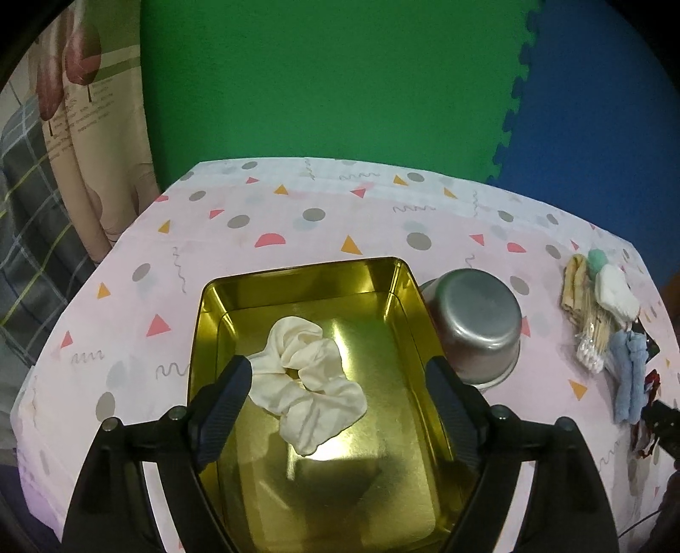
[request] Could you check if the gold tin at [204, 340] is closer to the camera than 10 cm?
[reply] no
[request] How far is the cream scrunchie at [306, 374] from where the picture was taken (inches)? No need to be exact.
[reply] 7 in
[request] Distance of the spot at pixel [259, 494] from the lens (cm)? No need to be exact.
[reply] 14 cm
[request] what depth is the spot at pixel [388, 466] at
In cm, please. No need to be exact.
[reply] 16 cm
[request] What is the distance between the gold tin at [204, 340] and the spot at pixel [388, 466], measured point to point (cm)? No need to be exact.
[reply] 17 cm
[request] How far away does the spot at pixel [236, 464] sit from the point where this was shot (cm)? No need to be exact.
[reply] 16 cm
